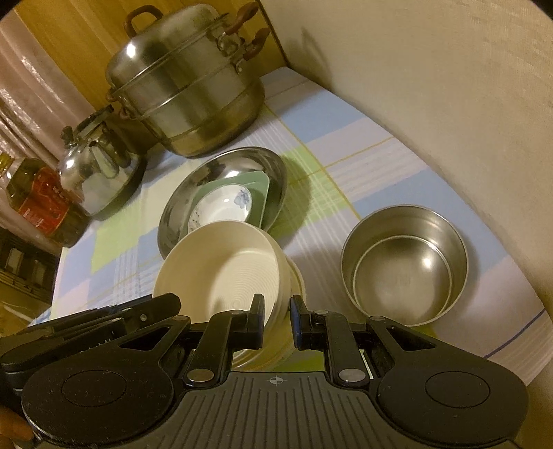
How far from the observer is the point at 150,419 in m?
0.038

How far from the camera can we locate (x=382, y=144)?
0.330m

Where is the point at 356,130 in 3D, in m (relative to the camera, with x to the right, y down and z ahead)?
(0.131, -0.164, 0.364)

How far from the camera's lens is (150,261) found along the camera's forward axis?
1.326 ft

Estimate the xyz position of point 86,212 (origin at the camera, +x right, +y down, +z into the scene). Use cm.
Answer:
(-48.6, -6.0, 54.5)

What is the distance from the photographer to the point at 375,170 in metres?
0.312

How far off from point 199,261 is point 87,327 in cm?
10.5

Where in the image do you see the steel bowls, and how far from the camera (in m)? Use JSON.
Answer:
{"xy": [404, 263], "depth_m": 0.237}

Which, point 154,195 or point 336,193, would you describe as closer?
point 336,193

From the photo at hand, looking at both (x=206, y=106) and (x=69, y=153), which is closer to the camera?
(x=206, y=106)

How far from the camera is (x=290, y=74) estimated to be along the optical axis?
559 millimetres

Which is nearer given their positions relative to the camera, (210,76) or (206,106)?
(210,76)

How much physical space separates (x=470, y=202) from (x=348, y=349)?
0.908ft

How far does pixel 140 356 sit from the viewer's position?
0.196 ft

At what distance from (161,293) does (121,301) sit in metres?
0.283

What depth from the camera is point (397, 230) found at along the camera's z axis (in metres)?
0.237

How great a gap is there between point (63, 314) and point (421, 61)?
0.807 m

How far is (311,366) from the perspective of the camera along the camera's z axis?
0.223 metres
